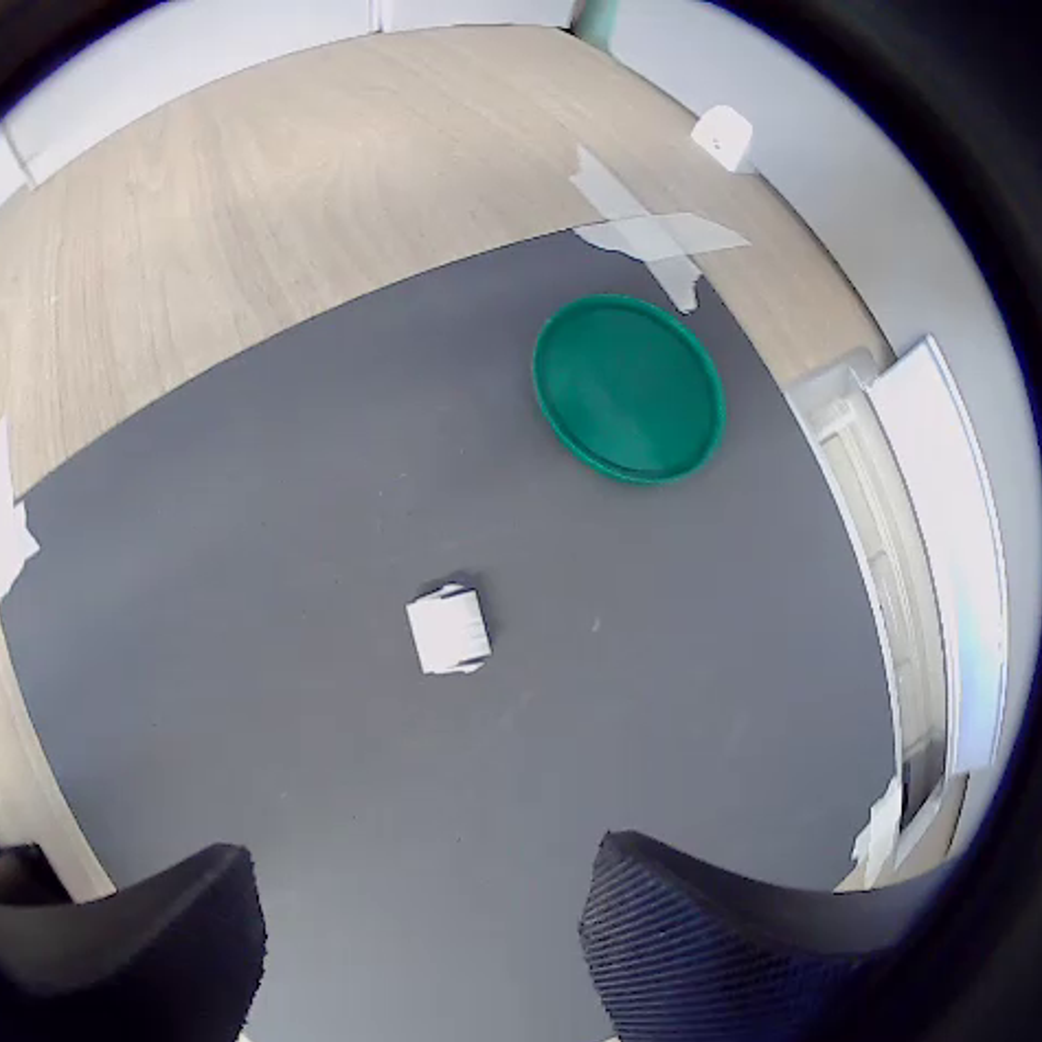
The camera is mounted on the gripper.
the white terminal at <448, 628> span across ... 1 inch
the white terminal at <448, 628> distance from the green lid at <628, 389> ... 5 inches
